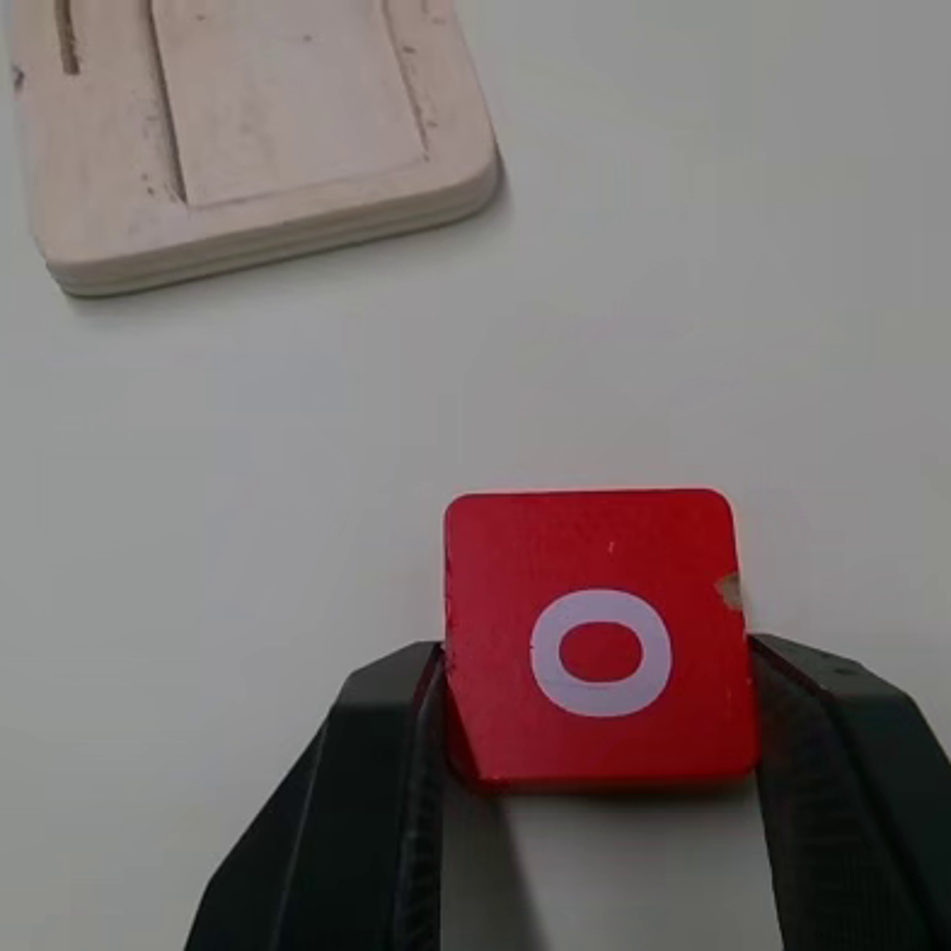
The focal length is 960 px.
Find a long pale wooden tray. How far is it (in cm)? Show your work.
Position in the image: (202, 134)
Opposite edges: (25, 147), (494, 147)
Size in pixels = 494 - 25 = 469 px
True size ≈ 6.4 cm
Depth = focal length × true size / size in pixels = 960 × 6.4 / 469 = 13.1 cm
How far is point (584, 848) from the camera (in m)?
0.106
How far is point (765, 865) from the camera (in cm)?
10.6
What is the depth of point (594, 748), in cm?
9.1
